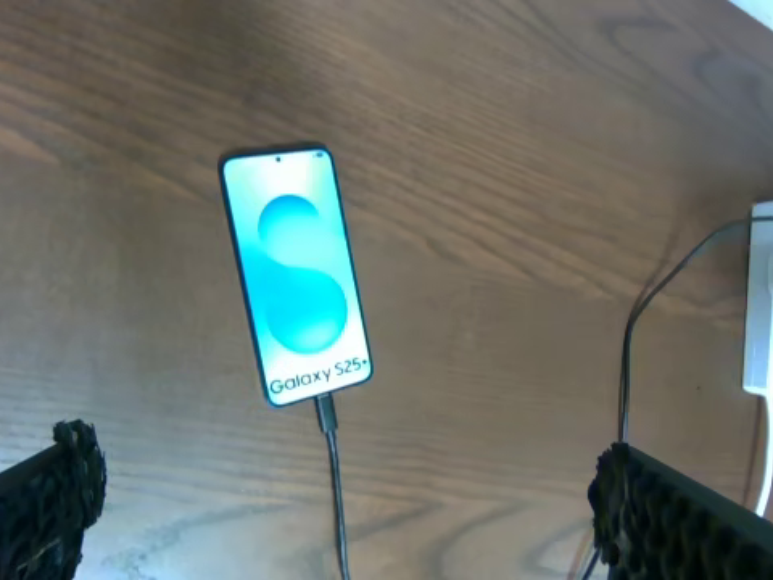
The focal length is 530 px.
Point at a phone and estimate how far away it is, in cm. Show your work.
Pixel: (282, 194)
Endpoints: (271, 147), (321, 393)
Apparent span = sqrt((321 - 271)^2 + (393 - 147)^2) = 251 px
True span ≈ 16.1 cm
Distance = focal length * true span / apparent span = 530 * 16.1 / 251 = 34.0 cm
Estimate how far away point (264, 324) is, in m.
0.323
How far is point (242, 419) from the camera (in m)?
0.322
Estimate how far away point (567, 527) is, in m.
0.434
